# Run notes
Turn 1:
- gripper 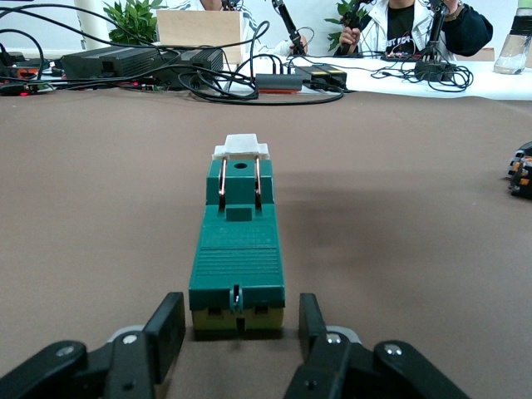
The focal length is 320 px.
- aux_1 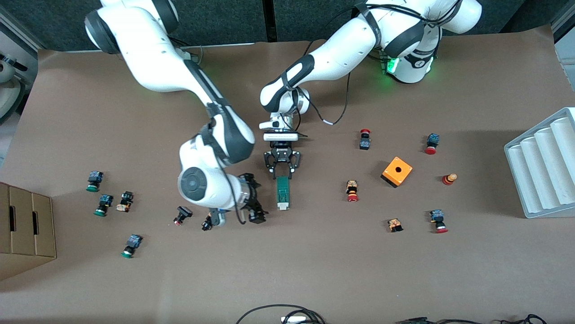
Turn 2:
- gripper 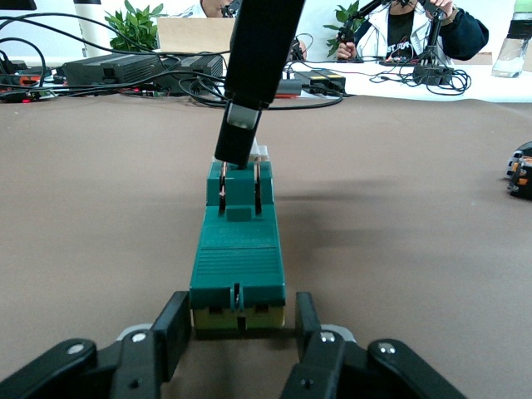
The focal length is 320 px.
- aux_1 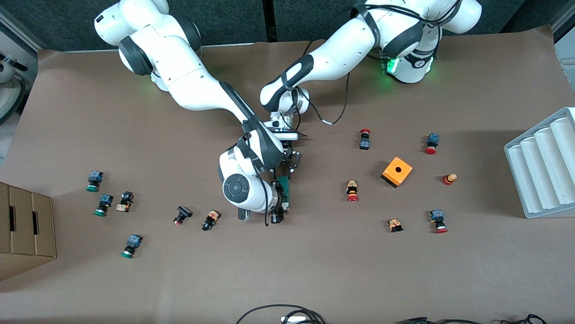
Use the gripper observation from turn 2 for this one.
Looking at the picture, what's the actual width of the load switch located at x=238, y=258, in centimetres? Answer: About 4.3 centimeters across.
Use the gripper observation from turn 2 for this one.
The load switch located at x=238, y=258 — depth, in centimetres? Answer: Approximately 15.9 centimeters.
